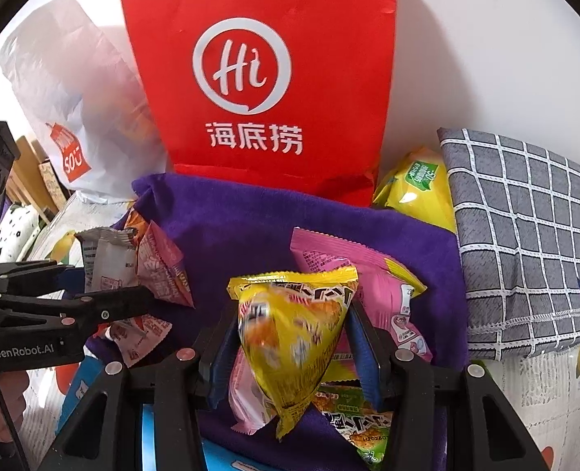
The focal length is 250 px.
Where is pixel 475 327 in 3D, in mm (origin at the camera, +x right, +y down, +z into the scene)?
(141, 70, 144)

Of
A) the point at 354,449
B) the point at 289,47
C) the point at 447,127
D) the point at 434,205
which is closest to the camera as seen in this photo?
the point at 354,449

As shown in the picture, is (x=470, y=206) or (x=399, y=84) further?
(x=399, y=84)

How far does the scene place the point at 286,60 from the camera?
14.5 cm

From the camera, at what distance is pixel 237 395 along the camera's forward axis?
0.118 metres

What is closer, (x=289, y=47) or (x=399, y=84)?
(x=289, y=47)

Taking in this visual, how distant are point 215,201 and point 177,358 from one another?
21.0 cm

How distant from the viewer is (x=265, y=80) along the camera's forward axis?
161 millimetres

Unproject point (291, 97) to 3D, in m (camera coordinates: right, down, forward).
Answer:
(0.001, -0.103, 0.168)

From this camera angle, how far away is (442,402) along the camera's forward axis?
0.059 metres

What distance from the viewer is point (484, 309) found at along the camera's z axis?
14.5 cm

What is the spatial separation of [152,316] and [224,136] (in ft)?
0.579

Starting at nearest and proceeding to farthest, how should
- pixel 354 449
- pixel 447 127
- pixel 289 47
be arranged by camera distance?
1. pixel 354 449
2. pixel 289 47
3. pixel 447 127

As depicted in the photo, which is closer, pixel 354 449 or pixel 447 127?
pixel 354 449

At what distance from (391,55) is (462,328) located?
0.196 m

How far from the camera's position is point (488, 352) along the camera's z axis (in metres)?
0.132

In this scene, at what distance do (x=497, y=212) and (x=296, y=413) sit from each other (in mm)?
235

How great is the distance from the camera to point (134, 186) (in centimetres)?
26.3

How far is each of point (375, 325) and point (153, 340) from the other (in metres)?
0.161

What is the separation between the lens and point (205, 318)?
0.193 m

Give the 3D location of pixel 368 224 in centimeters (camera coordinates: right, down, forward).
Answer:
(6.9, -1.0, 21.7)

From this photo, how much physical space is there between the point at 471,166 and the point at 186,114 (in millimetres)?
282

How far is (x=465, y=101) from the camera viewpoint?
20.9 cm
